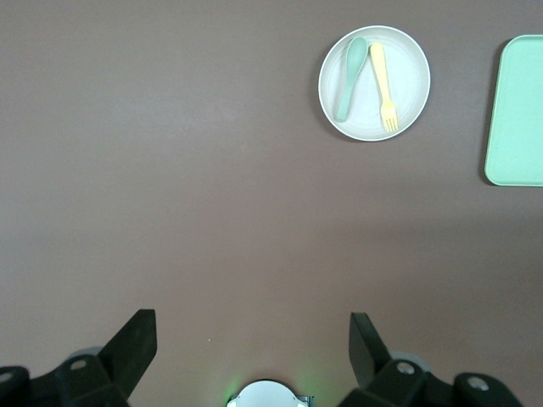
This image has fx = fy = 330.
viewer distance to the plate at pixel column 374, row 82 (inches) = 24
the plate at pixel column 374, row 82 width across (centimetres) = 20
